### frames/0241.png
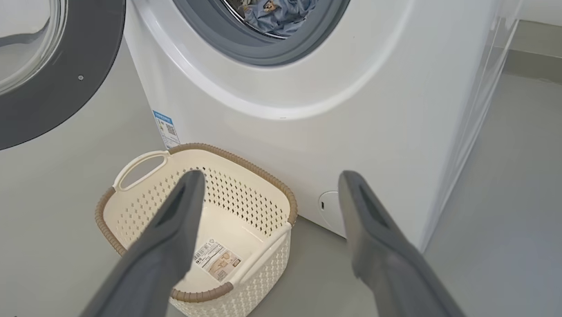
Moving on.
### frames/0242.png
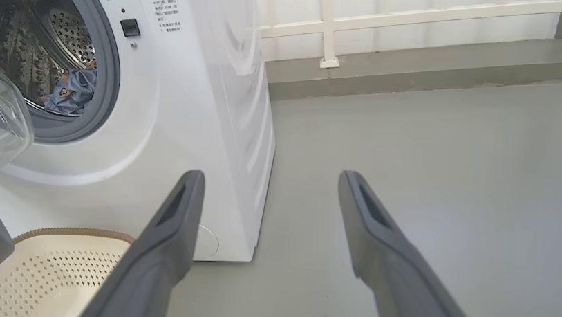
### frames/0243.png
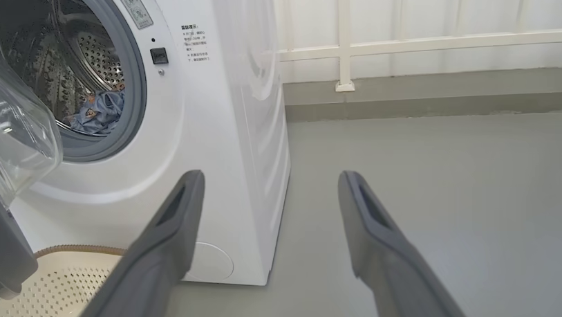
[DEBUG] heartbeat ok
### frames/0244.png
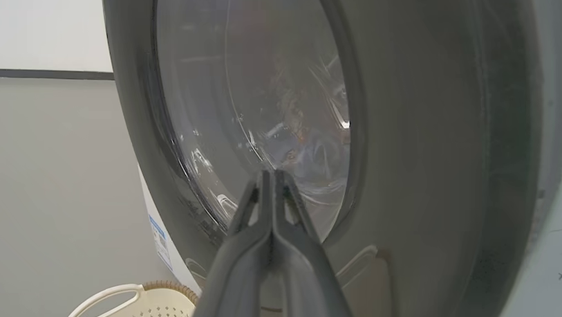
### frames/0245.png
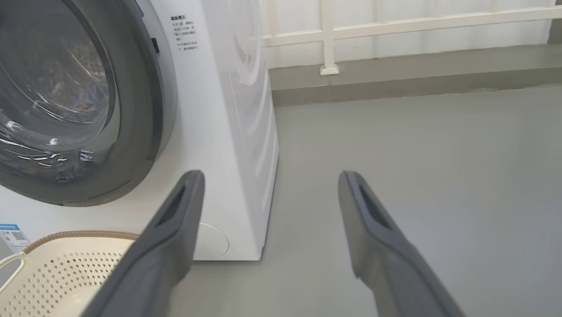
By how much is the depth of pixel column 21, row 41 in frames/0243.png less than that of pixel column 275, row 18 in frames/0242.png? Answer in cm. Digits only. 61.1
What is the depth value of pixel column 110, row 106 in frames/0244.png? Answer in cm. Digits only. 126.8
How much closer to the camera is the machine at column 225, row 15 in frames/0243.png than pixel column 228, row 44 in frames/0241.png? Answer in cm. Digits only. 7.5
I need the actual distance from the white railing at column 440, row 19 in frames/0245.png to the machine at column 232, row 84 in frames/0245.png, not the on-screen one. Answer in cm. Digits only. 96.6
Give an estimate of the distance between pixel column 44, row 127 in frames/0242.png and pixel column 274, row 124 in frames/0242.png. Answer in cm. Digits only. 67.5
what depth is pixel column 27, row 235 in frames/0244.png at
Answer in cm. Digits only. 72.6
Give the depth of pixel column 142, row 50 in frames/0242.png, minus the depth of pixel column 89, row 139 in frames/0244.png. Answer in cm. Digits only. -64.4
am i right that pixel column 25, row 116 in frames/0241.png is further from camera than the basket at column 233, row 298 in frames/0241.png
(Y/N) Y
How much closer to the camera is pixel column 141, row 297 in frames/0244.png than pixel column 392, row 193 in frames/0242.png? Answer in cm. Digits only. 27.5
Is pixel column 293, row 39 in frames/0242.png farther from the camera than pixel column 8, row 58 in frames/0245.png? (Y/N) Y
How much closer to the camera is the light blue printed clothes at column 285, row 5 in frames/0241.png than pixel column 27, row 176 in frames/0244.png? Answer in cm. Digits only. 39.4
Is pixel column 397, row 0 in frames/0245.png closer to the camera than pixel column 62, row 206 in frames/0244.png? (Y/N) N
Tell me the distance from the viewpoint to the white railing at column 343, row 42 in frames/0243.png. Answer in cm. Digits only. 118.9
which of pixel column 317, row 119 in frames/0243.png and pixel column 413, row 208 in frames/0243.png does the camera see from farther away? pixel column 317, row 119 in frames/0243.png
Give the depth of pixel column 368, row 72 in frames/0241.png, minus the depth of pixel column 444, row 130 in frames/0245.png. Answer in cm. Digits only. -65.9
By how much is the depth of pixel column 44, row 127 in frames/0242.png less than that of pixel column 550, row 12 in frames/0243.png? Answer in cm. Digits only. 55.2
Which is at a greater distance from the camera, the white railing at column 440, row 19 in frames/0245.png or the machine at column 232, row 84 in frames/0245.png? white railing
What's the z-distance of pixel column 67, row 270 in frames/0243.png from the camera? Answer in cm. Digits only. 62.1
